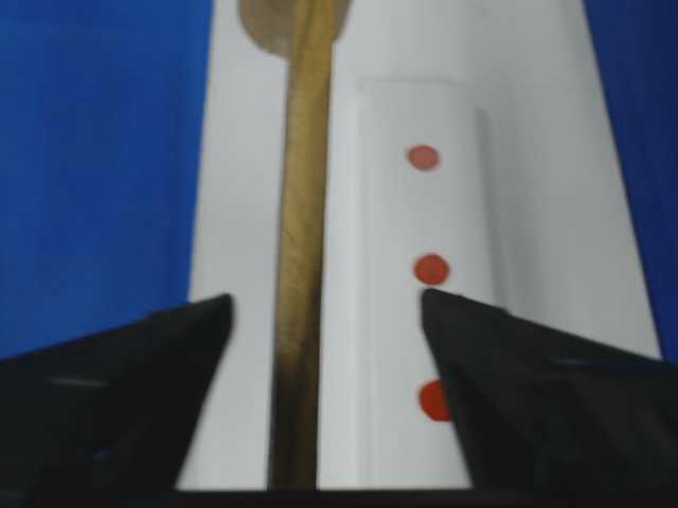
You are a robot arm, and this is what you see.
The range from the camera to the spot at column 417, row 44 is 0.425 m.
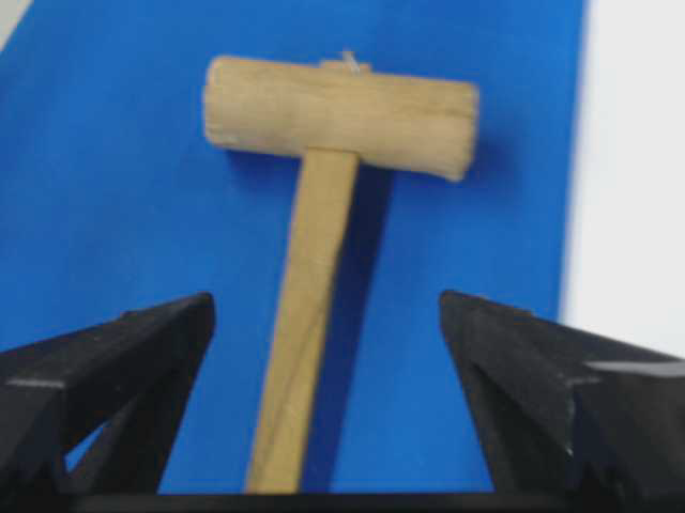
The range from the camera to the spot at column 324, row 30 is 0.384 m.
